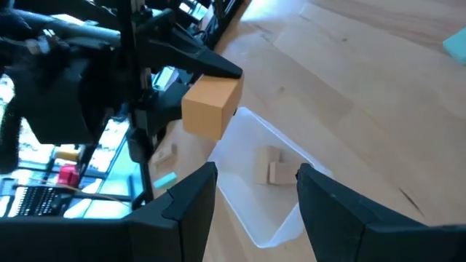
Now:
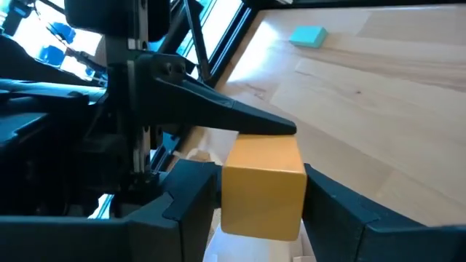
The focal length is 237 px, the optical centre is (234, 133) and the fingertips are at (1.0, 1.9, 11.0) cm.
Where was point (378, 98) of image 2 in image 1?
[358, 46]
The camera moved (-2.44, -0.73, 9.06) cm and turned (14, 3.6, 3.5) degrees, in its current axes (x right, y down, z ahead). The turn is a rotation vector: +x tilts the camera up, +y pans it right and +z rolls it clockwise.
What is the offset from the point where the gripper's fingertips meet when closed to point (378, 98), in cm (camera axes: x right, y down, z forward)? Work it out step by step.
Same point in image 1: (358, 46)
Lens distortion: small
Without the rotation = (358, 46) rotated by (-14, -3.6, -3.5) degrees = (330, 103)
Parallax in x = 330 - 378 = -48 px
Pixels from centre = 330 - 234 = 96 px
Depth = (focal length * move right - pixels from centre * move ahead) / parallax = (237 * (-2.44) - 96 * 9.06) / (-48) = (-578.28 - 869.76) / (-48) = -1448.04 / (-48) = 30.2 cm
Right of the camera: about 18.5 cm
Down from the camera: about -4.5 cm
Offset = (right, down, depth) - fingertips = (18.5, -4.5, 30.2) - (1.0, 1.9, 11.0) = (17.5, -6.4, 19.2) cm
Between the fingers? no
